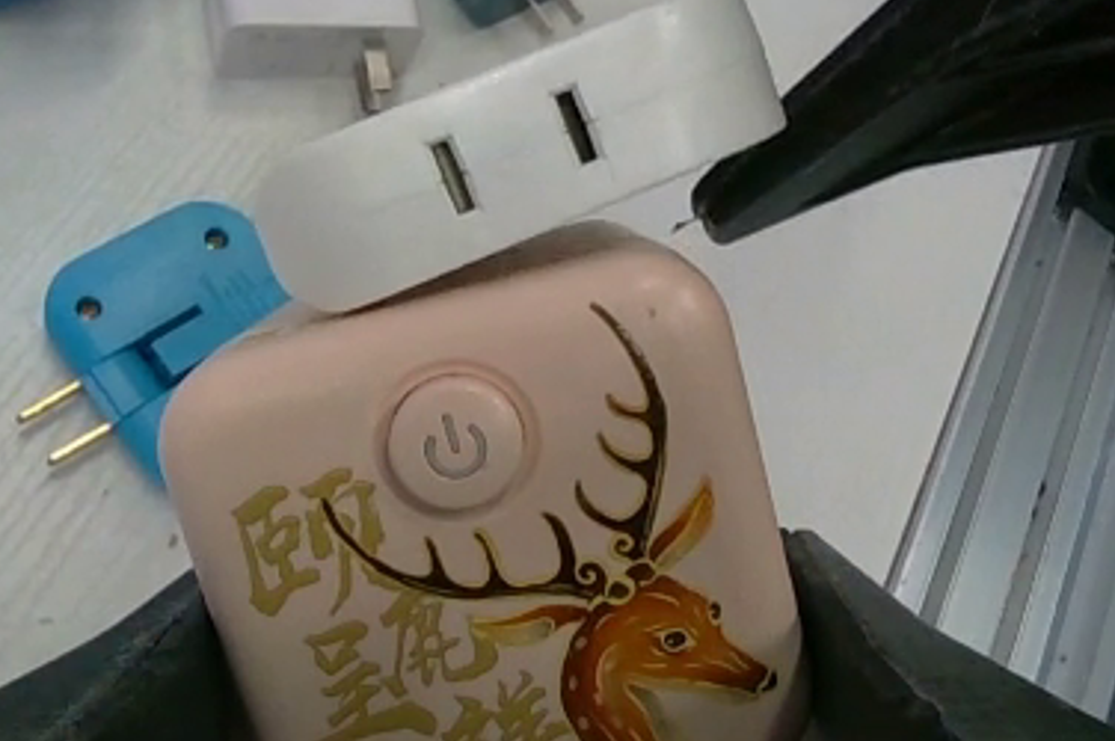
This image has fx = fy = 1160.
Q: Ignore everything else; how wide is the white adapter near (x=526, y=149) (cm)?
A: about 1.6 cm
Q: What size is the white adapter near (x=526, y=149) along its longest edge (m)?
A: about 0.053 m
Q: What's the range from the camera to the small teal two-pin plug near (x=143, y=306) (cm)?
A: about 28.0 cm
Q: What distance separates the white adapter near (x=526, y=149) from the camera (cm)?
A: about 10.9 cm
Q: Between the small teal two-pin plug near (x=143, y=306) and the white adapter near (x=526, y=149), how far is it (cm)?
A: about 20.0 cm
